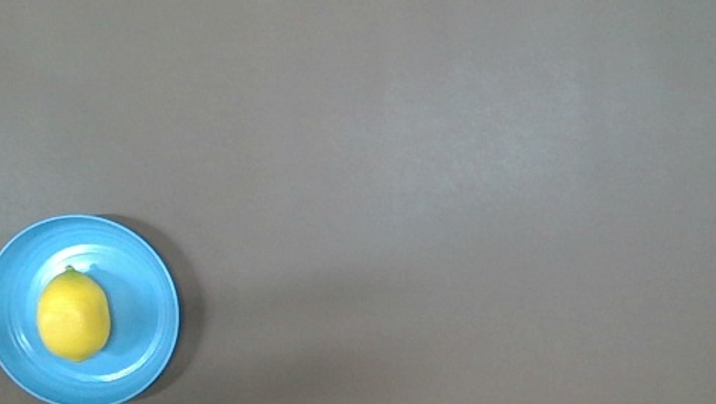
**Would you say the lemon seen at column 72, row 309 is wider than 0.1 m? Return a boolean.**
false

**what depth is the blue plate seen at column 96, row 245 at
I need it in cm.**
It's 59.5 cm away.

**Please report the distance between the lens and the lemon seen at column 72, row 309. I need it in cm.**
54.9 cm or so.

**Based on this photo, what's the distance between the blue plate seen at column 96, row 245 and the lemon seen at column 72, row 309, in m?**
roughly 0.077 m

